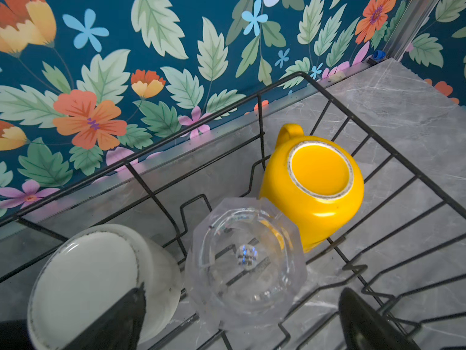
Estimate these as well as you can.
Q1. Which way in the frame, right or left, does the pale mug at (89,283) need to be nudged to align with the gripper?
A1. Right.

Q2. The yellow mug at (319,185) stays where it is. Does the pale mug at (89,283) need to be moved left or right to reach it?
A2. Right.

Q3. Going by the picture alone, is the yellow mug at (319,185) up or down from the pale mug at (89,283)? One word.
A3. Up.

